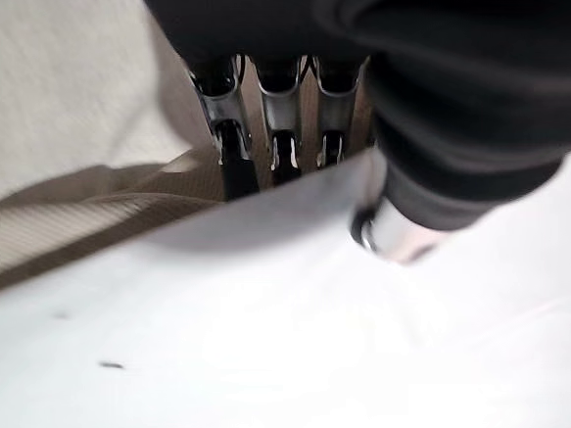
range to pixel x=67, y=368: 0.154 meters.
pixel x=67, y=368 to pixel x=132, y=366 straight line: 0.032 meters.
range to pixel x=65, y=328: 0.150 meters.
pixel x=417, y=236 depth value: 0.095 meters.
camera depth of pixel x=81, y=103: 0.183 meters.
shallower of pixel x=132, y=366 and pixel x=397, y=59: Pixel x=397, y=59.
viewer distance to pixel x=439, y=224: 0.088 meters.
